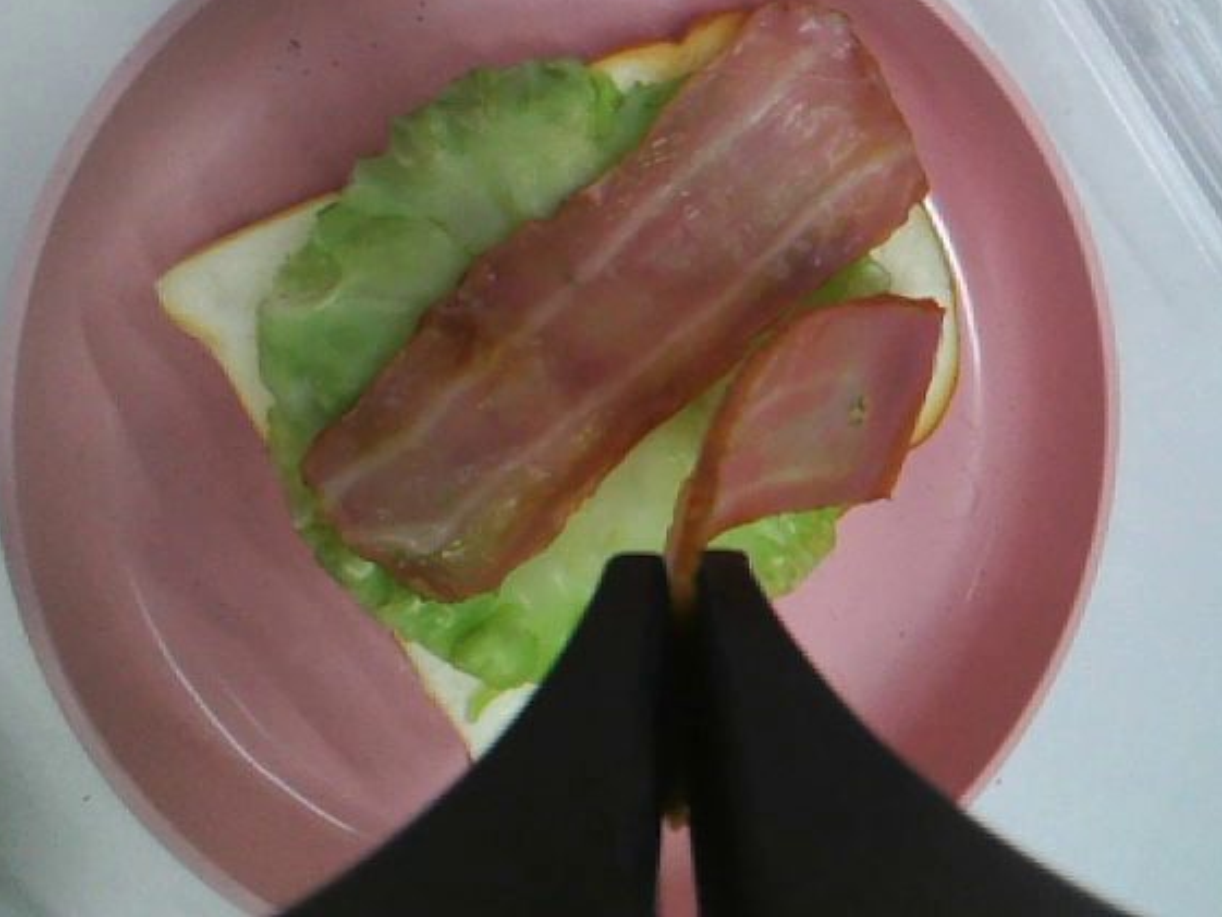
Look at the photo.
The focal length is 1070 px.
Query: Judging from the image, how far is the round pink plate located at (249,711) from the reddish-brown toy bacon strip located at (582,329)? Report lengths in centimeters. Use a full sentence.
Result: The reddish-brown toy bacon strip located at (582,329) lies at a distance from the round pink plate located at (249,711) of about 9.4 cm.
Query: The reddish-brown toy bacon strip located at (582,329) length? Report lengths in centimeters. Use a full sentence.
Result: At its longest, the reddish-brown toy bacon strip located at (582,329) measures roughly 13.2 cm.
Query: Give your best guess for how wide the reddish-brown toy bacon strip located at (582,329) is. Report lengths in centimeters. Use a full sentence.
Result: The real-world width of the reddish-brown toy bacon strip located at (582,329) is close to 4.1 cm.
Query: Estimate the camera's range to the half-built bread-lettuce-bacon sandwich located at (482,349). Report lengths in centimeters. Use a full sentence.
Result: Relative to the camera, the half-built bread-lettuce-bacon sandwich located at (482,349) sits at a depth of 18.7 cm.
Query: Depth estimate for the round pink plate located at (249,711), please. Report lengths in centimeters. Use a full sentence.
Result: From the viewpoint of this photo, the round pink plate located at (249,711) is 20.0 cm away.
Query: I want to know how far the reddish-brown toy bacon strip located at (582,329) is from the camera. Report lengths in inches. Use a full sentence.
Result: The z-distance from the camera to the reddish-brown toy bacon strip located at (582,329) is 7.5 in.
